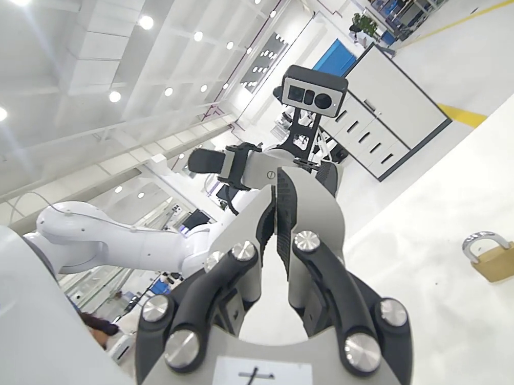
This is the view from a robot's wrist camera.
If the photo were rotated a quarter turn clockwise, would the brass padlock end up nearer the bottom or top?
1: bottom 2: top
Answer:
1
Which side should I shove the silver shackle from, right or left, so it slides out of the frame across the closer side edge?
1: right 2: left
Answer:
2
